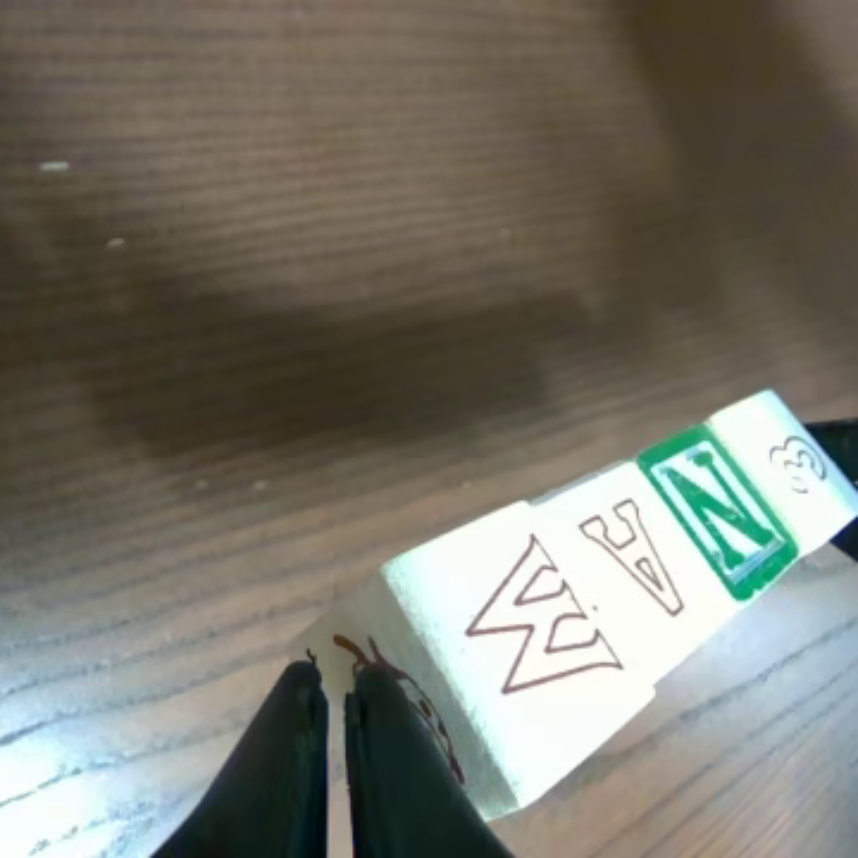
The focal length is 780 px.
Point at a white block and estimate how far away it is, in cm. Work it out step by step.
Position in the image: (623, 544)
Opposite edges: (573, 486), (693, 649)
Apparent size = √((693 - 573)² + (649 - 486)²) = 202 px
Actual size ≈ 2.7 cm
Distance = focal length × actual size / apparent size = 780 × 2.7 / 202 = 10.4 cm
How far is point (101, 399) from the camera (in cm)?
15.3
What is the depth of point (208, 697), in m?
0.16
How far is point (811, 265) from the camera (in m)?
0.30
